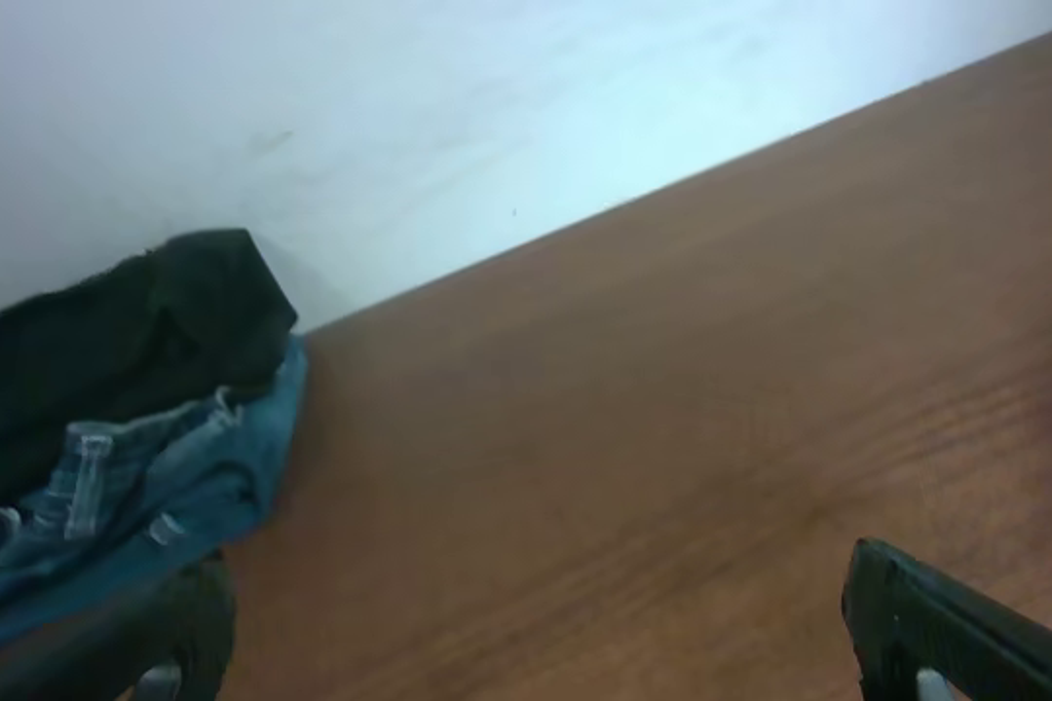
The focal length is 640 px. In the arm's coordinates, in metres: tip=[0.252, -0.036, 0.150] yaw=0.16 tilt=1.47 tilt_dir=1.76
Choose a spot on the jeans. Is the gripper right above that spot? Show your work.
Jeans: pixel (162, 485)
Spot straight below the gripper: below the picture
Offset right in the picture ≈ -0.278 m
Offset up in the picture ≈ 0.217 m
Picture right, in the arm's axes = (cos(yaw), sin(yaw)) = (cos(0.16), sin(0.16)) = (0.987, 0.159)
Picture up, in the arm's axes = (-sin(yaw), cos(yaw)) = (-0.159, 0.987)
Move = offset right × picture right + offset up × picture up = -0.278 × (0.987, 0.159) + 0.217 × (-0.159, 0.987) = (-0.309, 0.170) m
New position = tip + move = (0.252, -0.036) + (-0.309, 0.170) = (-0.057, 0.134) m
Length of the move = √((-0.309)² + 0.170²) = 0.353 m
Lined up (within 0.02 m)? 0.353 ≥ 0.02, so no
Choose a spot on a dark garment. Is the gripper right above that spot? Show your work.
Dark garment: pixel (119, 347)
Spot straight below the gripper: below the picture
Offset right in the picture ≈ -0.308 m
Offset up in the picture ≈ 0.290 m
Picture right, in the arm's axes = (cos(yaw), sin(yaw)) = (cos(0.16), sin(0.16)) = (0.987, 0.159)
Picture up, in the arm's axes = (-sin(yaw), cos(yaw)) = (-0.159, 0.987)
Move = offset right × picture right + offset up × picture up = -0.308 × (0.987, 0.159) + 0.290 × (-0.159, 0.987) = (-0.350, 0.237) m
New position = tip + move = (0.252, -0.036) + (-0.350, 0.237) = (-0.098, 0.201) m
Length of the move = √((-0.350)² + 0.237²) = 0.423 m
Lined up (within 0.02 m)? 0.423 ≥ 0.02, so no
